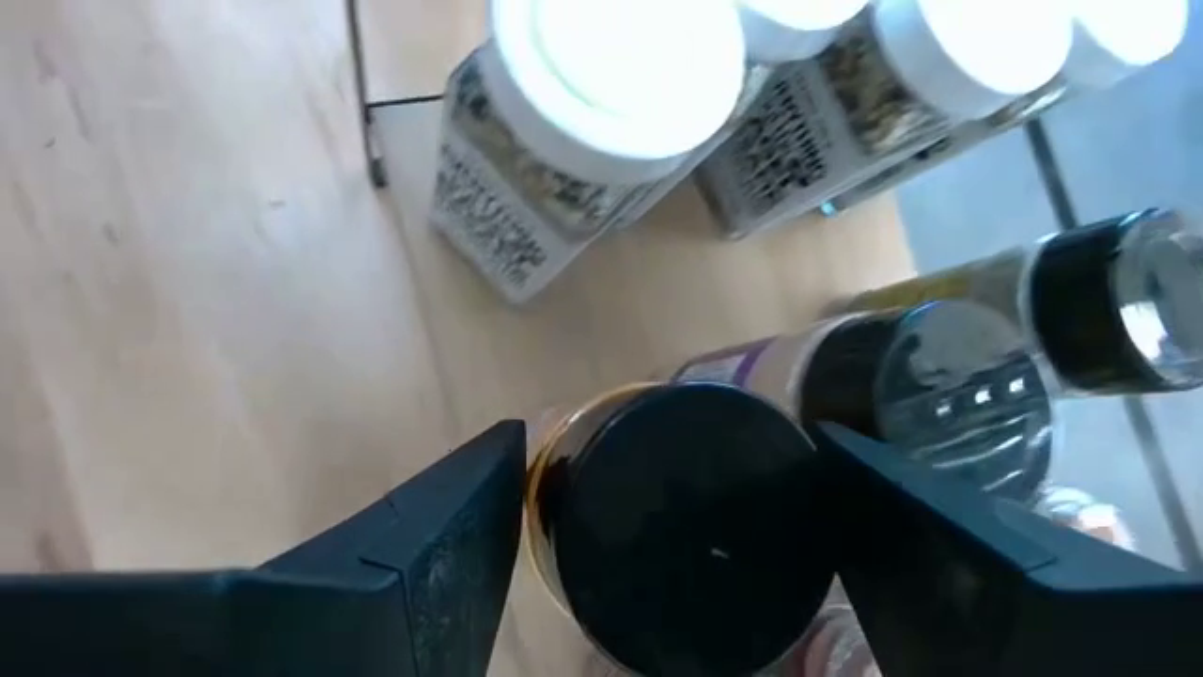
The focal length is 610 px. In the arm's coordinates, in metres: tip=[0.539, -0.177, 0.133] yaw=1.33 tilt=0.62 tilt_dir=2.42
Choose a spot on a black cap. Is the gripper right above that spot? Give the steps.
Black cap: at (687, 518)
Going straight down, the gripper lands at: (671, 443)
Gap right in the image ≈ -0.007 m (measured in the arm's xy plane; from this camera angle, the point appears right of the landing spot)
Gap up in the image ≈ -0.010 m
Image right, in the arm's axes = (cos(yaw), sin(yaw)) = (cos(1.33), sin(1.33)) = (0.238, 0.971)
Image up, in the arm's axes = (-sin(yaw), cos(yaw)) = (-0.971, 0.238)
Move = gap right × image right + gap up × image up = -0.007 × (0.238, 0.971) + (-0.010) × (-0.971, 0.238) = (0.008, -0.009) m
New position = tip + move = (0.539, -0.177) + (0.008, -0.009) = (0.547, -0.186) m
Length of the move = √(0.008² + (-0.009)²) = 0.012 m
Lined up (within 0.02 m)? 0.012 < 0.02, so yes
